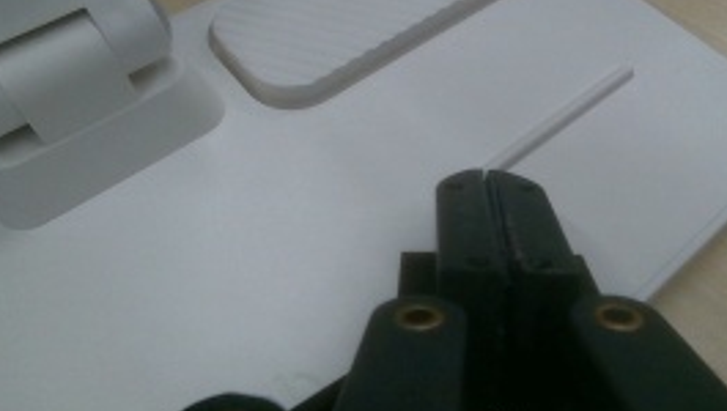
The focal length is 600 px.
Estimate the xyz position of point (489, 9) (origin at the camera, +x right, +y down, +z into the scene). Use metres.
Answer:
(0.032, -0.049, 0.145)

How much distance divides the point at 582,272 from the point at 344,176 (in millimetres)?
59

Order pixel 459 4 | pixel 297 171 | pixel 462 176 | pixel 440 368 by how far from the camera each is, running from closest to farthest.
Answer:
1. pixel 440 368
2. pixel 462 176
3. pixel 297 171
4. pixel 459 4

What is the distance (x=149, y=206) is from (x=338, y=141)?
0.039 m

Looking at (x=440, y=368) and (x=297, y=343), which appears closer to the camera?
(x=440, y=368)

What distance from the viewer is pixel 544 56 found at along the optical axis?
13.6 cm

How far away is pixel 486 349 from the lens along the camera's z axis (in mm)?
75

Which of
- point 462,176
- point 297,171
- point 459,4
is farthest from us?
point 459,4

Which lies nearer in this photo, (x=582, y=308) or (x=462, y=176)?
(x=582, y=308)

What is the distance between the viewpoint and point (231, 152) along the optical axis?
0.127m

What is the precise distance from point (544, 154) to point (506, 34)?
0.036 metres

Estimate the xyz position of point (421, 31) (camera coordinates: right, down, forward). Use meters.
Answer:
(0.014, -0.041, 0.140)

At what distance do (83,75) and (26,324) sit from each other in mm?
44

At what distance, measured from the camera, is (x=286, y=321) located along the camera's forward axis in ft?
0.350

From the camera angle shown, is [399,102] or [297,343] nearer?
[297,343]

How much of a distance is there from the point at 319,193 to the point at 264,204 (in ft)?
0.035

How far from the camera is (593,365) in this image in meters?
0.060

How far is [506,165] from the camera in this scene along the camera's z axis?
0.122 metres

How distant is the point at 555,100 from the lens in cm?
13.0

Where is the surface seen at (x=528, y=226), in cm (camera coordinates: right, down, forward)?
(2.3, 0.3, 8.3)

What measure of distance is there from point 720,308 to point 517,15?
82 millimetres

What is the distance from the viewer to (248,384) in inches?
3.99

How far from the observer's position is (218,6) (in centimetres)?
14.9
